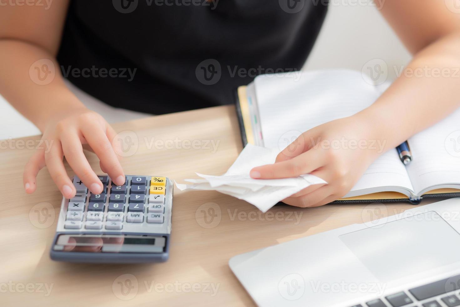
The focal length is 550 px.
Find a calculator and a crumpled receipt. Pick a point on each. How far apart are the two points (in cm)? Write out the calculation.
Calculator: pixel (116, 222), depth ≈ 51.5 cm
Crumpled receipt: pixel (251, 185), depth ≈ 52.8 cm
Gap in the image plane ≈ 13.3 cm
Depth gap = 52.8 − 51.5 = 1.3 cm
Straight-line distance = √(gap in the image plane² + depth gap²) = √(13.3² + 1.3²) = 13.4 cm
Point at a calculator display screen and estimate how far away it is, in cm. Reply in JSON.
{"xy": [110, 243], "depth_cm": 49.6}
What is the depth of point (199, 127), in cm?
67.1
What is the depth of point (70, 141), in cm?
57.1
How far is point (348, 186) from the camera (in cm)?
56.0
